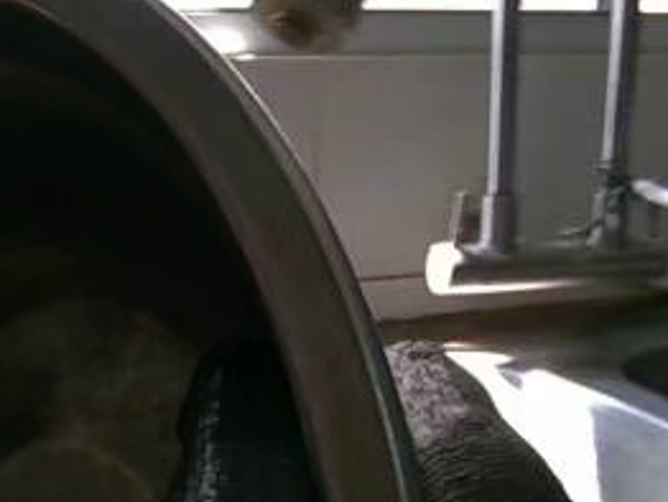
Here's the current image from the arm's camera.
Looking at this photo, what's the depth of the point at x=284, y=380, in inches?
3.1 in.

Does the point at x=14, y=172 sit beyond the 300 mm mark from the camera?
No.

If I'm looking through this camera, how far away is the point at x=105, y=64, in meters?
0.086 m.

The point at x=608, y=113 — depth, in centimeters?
66.9 cm.

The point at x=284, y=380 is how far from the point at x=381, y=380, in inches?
0.5 in.

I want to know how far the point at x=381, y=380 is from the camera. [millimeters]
68 mm.

